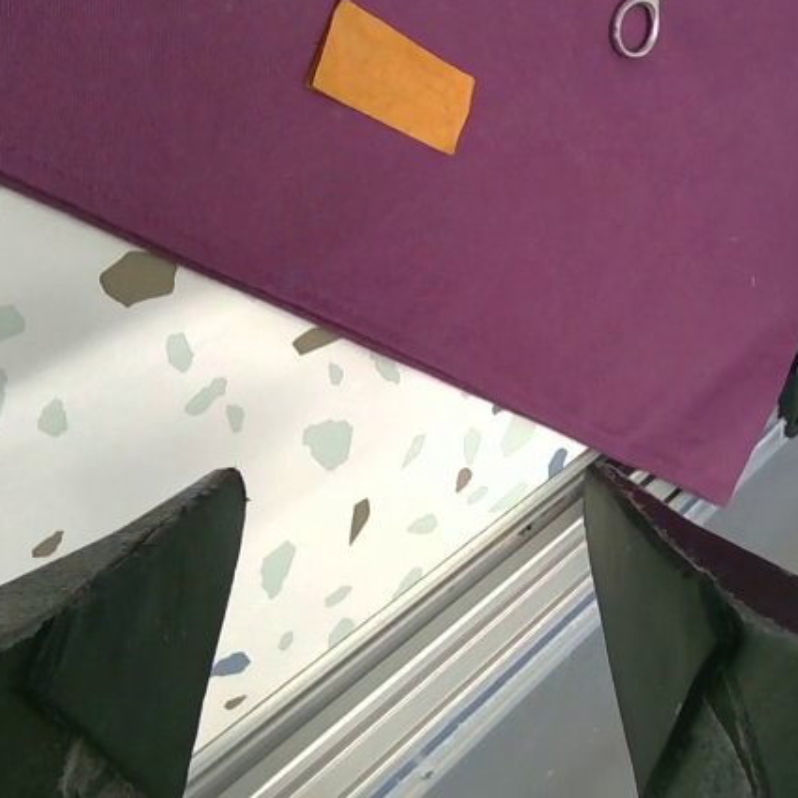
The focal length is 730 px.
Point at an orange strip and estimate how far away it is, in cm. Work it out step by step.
Position in the image: (374, 70)
Edges: (375, 119), (413, 44)
Span in the image = sqrt((413 - 375)^2 + (119 - 44)^2) = 84 px
Physical span: about 2.5 cm
Distance = focal length * physical span / span in the image = 730 * 2.5 / 84 = 21.7 cm
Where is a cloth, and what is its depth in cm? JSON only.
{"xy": [620, 254], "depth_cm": 31.6}
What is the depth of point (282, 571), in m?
0.25
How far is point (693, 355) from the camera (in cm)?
39.0
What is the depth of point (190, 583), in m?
0.11
